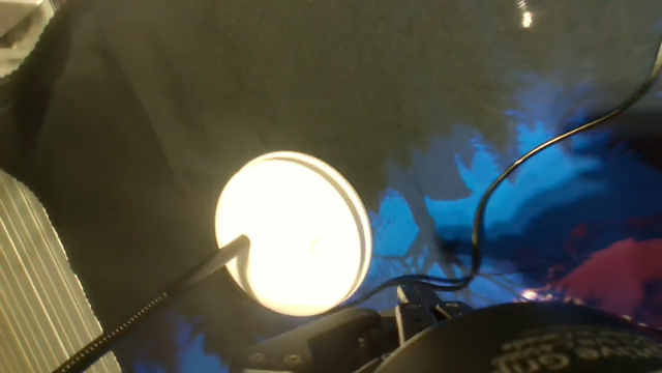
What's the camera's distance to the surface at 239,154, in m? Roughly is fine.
0.42 metres
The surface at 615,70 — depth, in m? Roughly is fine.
0.29 metres
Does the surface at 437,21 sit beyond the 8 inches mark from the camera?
Yes
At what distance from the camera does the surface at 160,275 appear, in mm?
492 millimetres
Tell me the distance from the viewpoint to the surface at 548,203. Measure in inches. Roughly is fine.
13 inches
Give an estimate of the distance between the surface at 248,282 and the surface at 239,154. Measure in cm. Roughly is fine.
11 centimetres
